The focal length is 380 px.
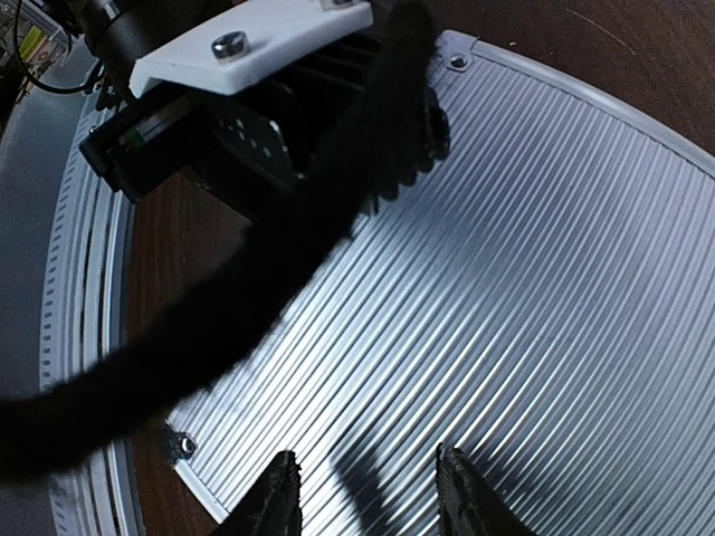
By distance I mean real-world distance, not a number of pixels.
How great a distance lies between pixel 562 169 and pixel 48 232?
1.432 ft

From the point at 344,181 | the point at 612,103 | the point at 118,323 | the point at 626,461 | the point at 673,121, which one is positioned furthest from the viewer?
the point at 118,323

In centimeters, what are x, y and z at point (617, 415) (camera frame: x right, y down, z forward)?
(6.7, 4.0, 7.9)

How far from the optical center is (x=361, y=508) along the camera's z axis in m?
0.096

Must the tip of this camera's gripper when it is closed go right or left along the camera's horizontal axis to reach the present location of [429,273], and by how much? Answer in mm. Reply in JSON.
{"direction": "right", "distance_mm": 17}

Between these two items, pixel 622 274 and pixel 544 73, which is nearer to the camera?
pixel 622 274

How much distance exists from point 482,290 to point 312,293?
0.168 feet

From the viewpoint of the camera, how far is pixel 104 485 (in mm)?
206

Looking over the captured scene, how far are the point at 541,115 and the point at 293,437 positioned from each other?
0.128 m

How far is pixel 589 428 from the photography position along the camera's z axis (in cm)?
8.1

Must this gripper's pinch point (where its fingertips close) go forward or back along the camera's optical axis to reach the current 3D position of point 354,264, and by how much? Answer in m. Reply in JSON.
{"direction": "forward", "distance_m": 0.023}

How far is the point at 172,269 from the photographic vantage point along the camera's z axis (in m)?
0.224

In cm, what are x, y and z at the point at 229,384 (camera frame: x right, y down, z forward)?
(-4.5, 4.0, 11.9)

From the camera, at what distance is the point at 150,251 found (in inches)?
9.29

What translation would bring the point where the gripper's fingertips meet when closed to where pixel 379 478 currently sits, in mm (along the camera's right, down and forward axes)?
(3, 6, 5)

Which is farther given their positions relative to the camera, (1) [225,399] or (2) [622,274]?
(1) [225,399]

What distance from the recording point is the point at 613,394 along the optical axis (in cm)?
8.1

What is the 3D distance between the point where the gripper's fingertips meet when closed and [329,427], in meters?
0.019

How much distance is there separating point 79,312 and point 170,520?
0.180 m

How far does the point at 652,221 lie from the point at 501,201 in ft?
0.156

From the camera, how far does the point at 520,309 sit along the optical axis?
0.314 ft

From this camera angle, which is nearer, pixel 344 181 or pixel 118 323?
pixel 344 181

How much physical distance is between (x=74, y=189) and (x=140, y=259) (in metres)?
0.160

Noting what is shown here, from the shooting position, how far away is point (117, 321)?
0.766 ft

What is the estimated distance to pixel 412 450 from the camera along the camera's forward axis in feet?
0.315

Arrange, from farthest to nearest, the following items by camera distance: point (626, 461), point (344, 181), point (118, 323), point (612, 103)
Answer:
point (118, 323)
point (612, 103)
point (626, 461)
point (344, 181)

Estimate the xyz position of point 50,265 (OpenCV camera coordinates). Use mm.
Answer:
(-306, 0, 284)
